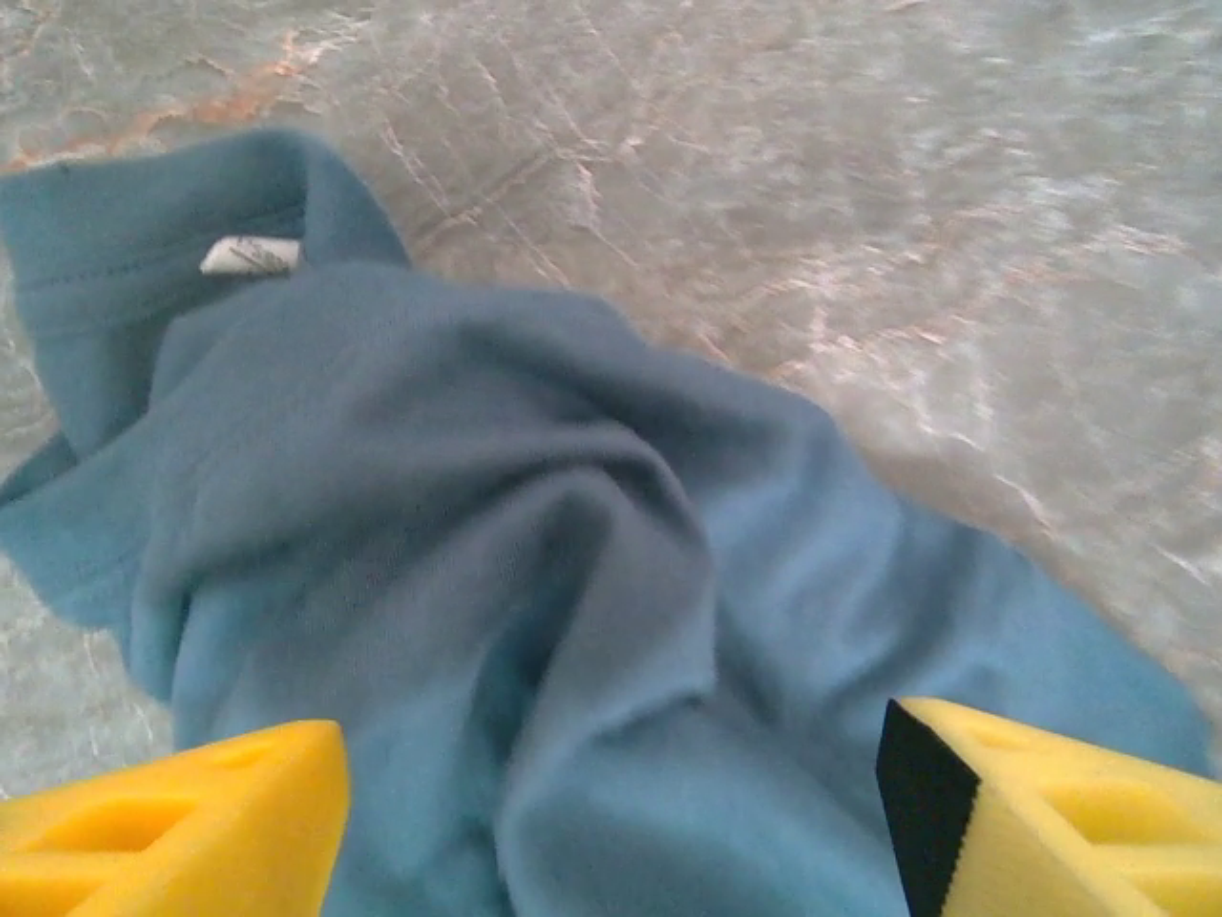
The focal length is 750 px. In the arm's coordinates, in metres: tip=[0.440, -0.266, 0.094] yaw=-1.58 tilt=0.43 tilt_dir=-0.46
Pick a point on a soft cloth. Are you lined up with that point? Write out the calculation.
Soft cloth: pixel (604, 602)
Spot straight below the gripper: (586, 682)
Gap right in the picture ≈ 0.004 m
Gap up in the picture ≈ 0.011 m
Picture right, in the arm's axes = (cos(yaw), sin(yaw)) = (cos(-1.58), sin(-1.58)) = (-0.009, -1.000)
Picture up, in the arm's axes = (-sin(yaw), cos(yaw)) = (1.000, -0.009)
Move = gap right × picture right + gap up × picture up = 0.004 × (-0.009, -1.000) + 0.011 × (1.000, -0.009) = (0.011, -0.004) m
Target = tip + move = (0.440, -0.266) + (0.011, -0.004) = (0.451, -0.270) m
Distance to move = √(0.011² + (-0.004)²) = 0.012 m
Lined up (within 0.02 m)? 0.012 < 0.02, so yes
